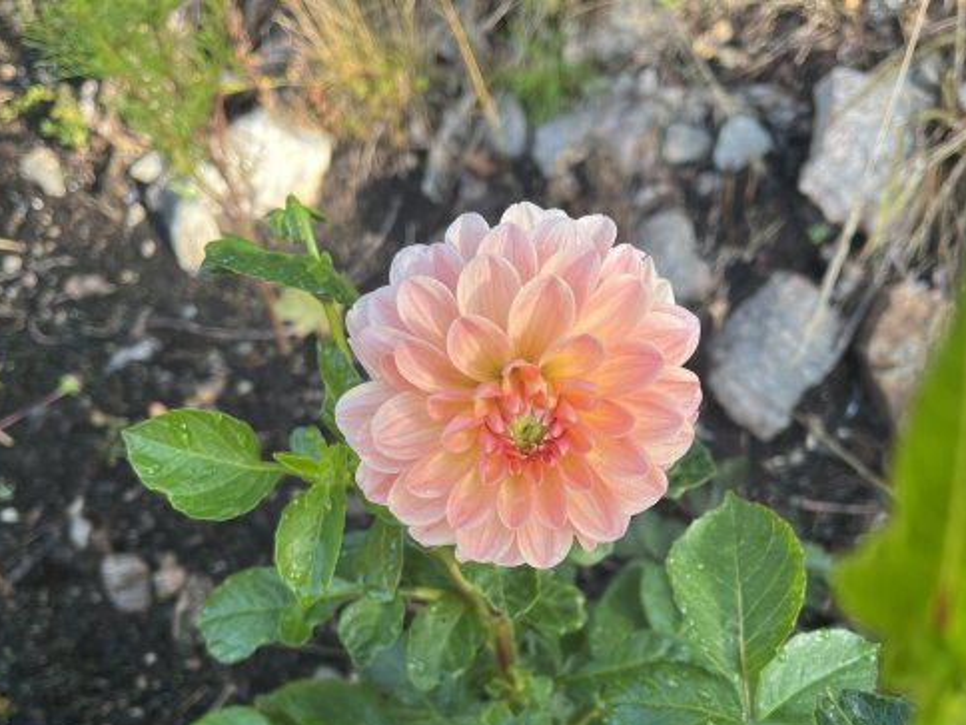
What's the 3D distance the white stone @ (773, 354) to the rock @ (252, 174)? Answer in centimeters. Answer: Approximately 23.3 cm.
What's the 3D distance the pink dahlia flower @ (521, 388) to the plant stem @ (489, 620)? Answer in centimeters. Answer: Approximately 9.4 cm.
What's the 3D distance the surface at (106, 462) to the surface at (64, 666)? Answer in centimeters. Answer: Approximately 9.3 cm.
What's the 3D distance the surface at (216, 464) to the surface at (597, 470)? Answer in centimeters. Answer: Approximately 10.0 cm.
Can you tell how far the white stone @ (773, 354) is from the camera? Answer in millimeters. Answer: 755 mm, roughly.
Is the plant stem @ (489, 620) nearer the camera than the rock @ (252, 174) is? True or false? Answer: True.
